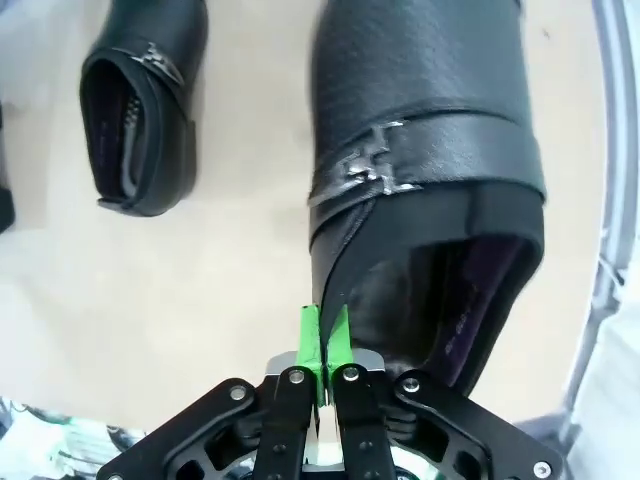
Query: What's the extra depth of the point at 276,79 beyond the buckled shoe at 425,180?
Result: 7.9 in
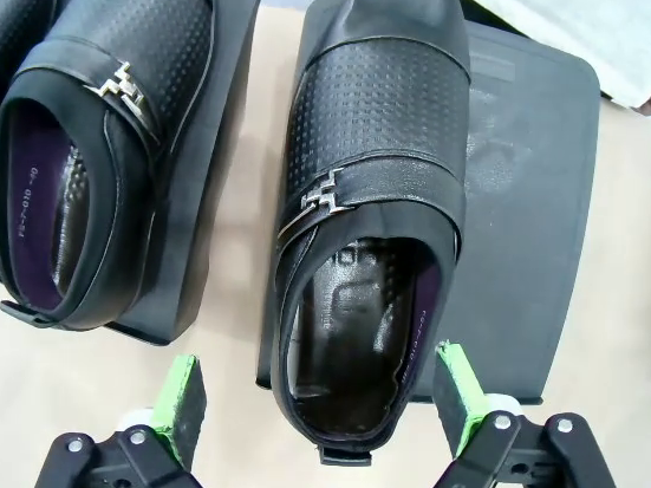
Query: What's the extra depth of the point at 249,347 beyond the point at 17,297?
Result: 6.3 in
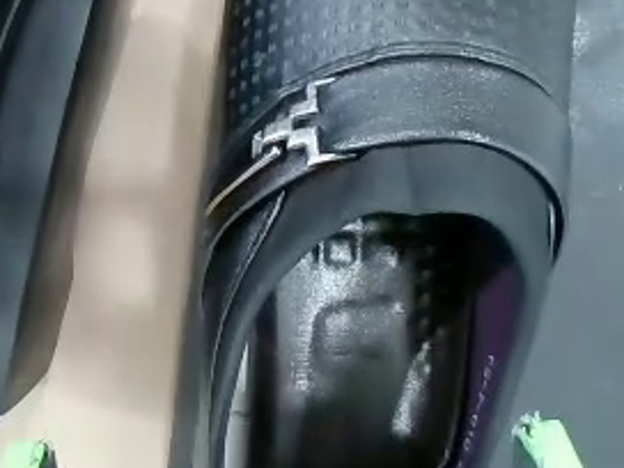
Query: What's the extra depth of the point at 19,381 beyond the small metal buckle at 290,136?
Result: 3.9 in
